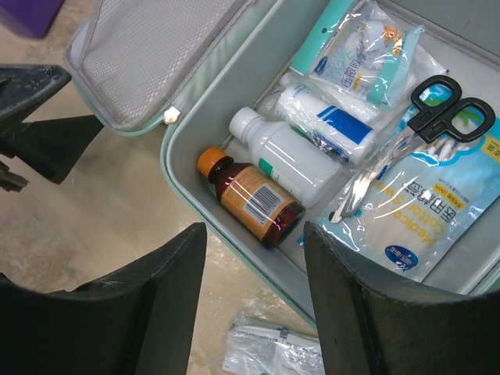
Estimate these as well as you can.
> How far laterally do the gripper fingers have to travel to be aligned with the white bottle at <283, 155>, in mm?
23 mm to the right
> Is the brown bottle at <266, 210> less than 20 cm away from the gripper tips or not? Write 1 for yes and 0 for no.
1
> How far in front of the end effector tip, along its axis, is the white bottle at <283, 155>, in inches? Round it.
about 4 in
